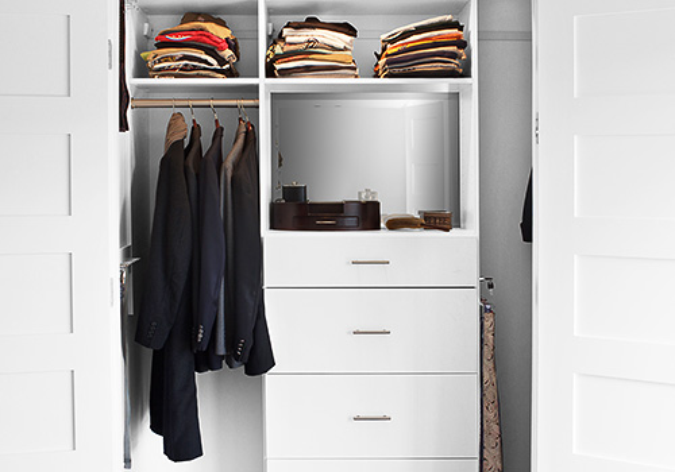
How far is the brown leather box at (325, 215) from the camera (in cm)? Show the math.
Opposite edges: (269, 215), (381, 215)
Physical span ≈ 41.0 cm
Span in the image = 381 − 269 = 112 px
Focal length ≈ 710 px
Distance from the camera = focal length × physical span / span in the image = 710 × 41.0 / 112 = 259.9 cm
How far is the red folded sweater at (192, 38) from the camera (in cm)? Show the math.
Opposite edges: (157, 36), (228, 45)
Physical span ≈ 26.2 cm
Span in the image = √((228 − 157)² + (45 − 36)²) = 72 px
Distance from the camera = focal length × physical span / span in the image = 710 × 26.2 / 72 = 258.4 cm
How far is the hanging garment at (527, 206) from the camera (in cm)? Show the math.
Opposite edges: (531, 169), (531, 243)
Physical span ≈ 28.9 cm
Span in the image = 243 − 169 = 74 px
Distance from the camera = focal length × physical span / span in the image = 710 × 28.9 / 74 = 277.3 cm
